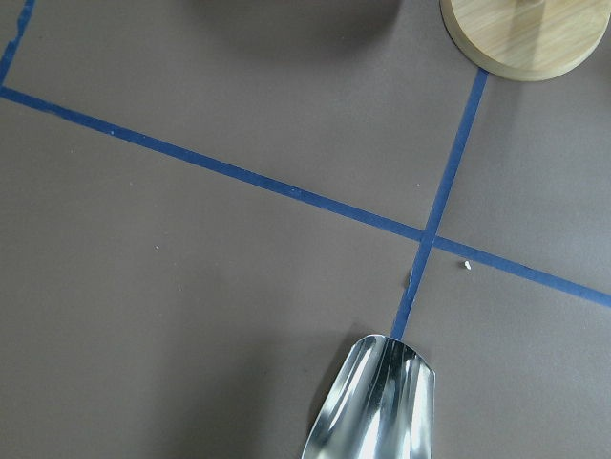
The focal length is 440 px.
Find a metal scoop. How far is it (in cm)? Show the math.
Position in the image: (376, 413)
Edges: (327, 396), (432, 396)
Size in pixels = 432 - 327 = 105 px
True size ~ 8.6 cm
Distance = focal length * true size / size in pixels = 440 * 8.6 / 105 = 36.0 cm
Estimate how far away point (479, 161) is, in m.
0.384
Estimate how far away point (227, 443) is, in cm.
36.1
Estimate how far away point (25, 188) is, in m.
0.377
